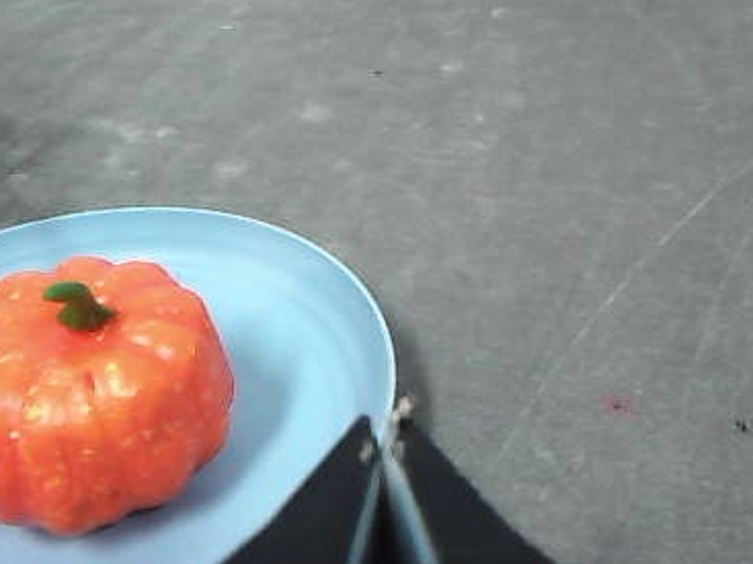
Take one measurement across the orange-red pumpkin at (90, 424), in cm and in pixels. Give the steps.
Actual size: about 7.4 cm
Edge pixels: (40, 273), (122, 518)
Size in pixels = sqrt((122 - 40)^2 + (518 - 273)^2) = 258 px
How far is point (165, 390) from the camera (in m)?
0.24
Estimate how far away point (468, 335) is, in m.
0.33
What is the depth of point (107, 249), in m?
0.35
